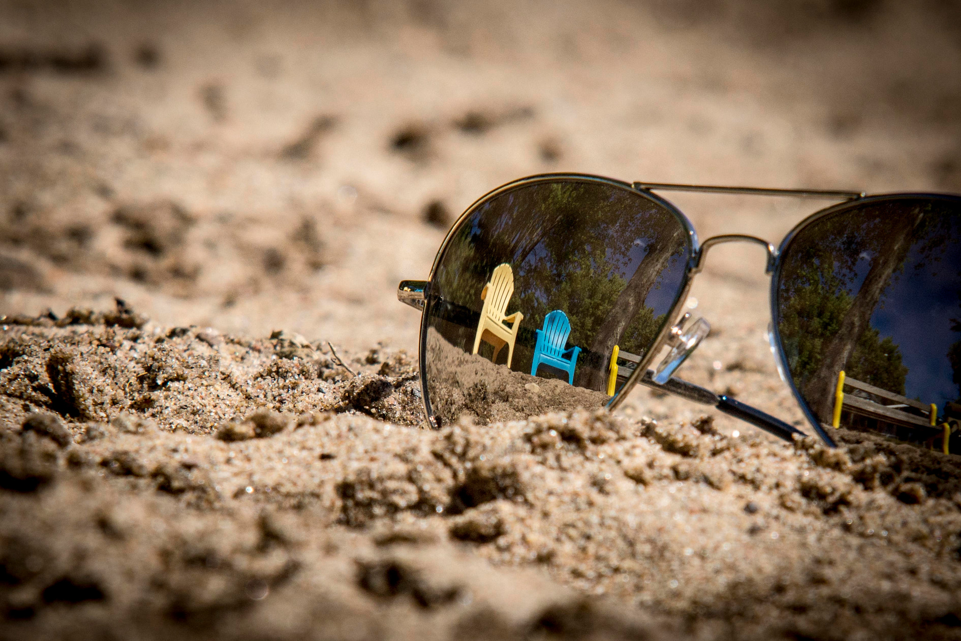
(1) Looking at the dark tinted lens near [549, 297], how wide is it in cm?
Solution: 6.2cm
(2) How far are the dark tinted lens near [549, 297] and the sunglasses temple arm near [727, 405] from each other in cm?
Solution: 4.7cm
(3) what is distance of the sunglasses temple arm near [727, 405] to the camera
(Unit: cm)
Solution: 14.7cm
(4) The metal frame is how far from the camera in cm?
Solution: 13.4cm
